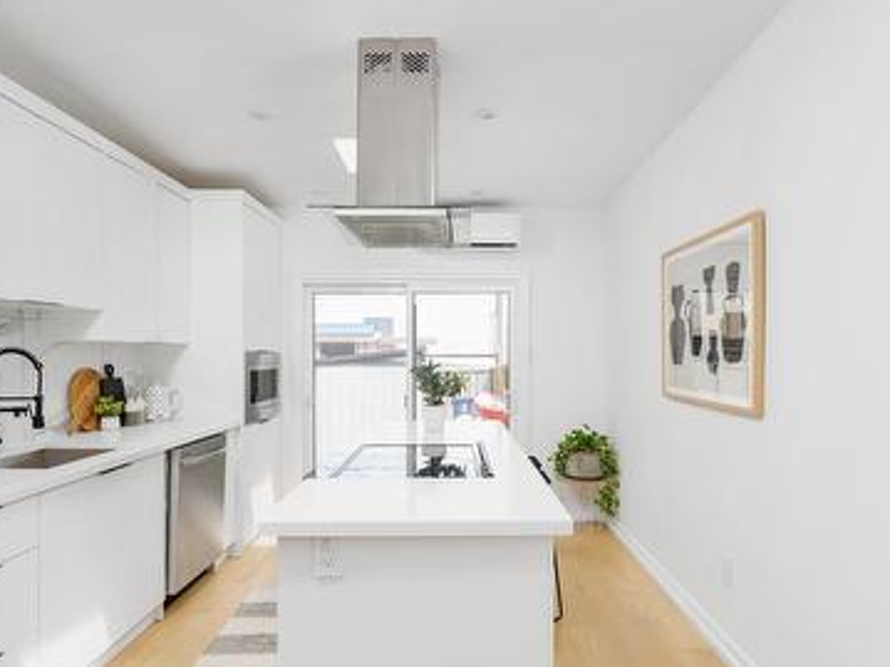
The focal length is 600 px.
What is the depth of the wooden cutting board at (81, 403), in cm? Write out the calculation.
Edge pixels: (85, 366), (81, 432)
Real size ≈ 36.3 cm
Size in pixels = √((85 - 81)² + (432 - 366)²) = 66 px
Depth = focal length · real size / size in pixels = 600 · 36.3 / 66 = 330.0 cm
